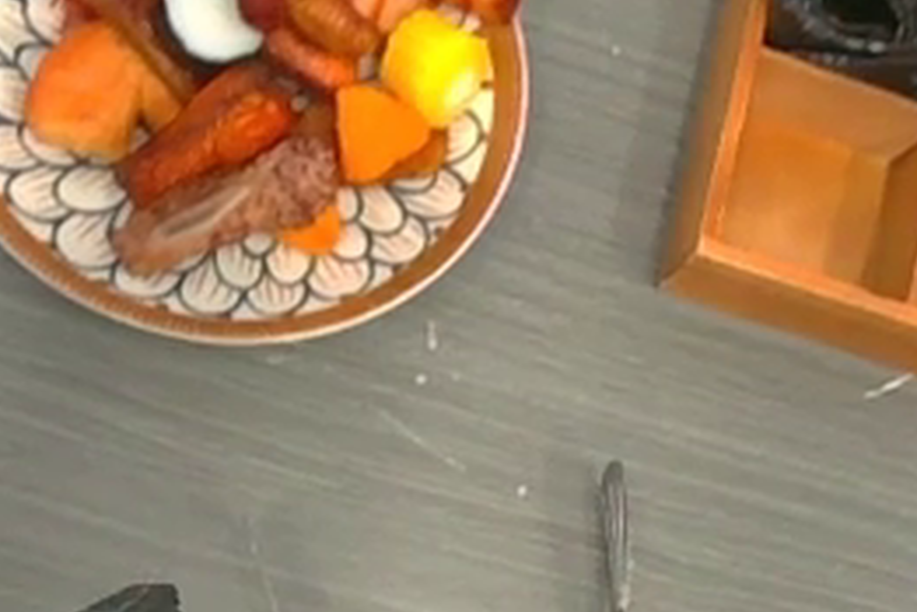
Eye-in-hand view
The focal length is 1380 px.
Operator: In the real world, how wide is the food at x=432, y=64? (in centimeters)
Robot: Best guess: 3.4 cm.
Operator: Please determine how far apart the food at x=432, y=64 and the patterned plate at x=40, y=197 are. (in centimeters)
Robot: approx 14.2 cm
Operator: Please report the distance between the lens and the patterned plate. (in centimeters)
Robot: 46.5 cm.
